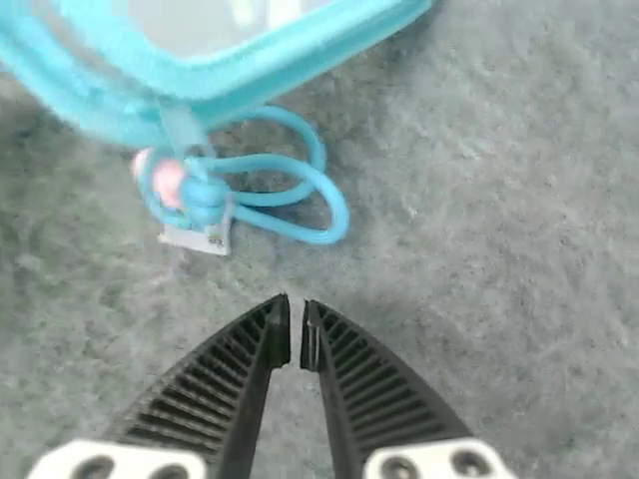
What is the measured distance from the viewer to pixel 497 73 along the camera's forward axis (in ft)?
0.757

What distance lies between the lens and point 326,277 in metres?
0.187

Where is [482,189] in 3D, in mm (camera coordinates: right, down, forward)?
(72, -24, 211)

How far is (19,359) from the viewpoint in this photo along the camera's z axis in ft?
0.527

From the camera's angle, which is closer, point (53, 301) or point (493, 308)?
point (53, 301)

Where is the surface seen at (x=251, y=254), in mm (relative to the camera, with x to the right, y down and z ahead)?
(-32, 6, 184)

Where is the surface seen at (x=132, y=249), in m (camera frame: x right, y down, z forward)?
(-0.077, 0.004, 0.177)

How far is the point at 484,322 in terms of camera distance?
0.634ft

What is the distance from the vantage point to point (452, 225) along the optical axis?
0.666 feet

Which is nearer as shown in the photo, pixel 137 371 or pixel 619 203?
pixel 137 371

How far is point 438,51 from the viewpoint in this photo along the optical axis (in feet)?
0.748

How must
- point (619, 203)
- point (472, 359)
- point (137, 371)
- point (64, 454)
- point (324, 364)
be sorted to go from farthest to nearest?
1. point (619, 203)
2. point (472, 359)
3. point (137, 371)
4. point (324, 364)
5. point (64, 454)

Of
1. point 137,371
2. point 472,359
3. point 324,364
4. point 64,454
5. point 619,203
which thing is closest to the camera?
point 64,454

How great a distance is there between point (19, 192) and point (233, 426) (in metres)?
0.147

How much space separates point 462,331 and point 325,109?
0.381 feet

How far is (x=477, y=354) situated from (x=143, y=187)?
0.152 m

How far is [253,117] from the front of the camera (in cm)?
19.9

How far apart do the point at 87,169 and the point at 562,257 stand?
0.688 feet

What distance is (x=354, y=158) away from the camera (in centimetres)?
20.4

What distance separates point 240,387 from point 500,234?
0.151m

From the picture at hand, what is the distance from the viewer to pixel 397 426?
0.281ft

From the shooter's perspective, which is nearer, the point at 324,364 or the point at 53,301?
the point at 324,364

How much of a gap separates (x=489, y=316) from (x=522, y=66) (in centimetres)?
13.4
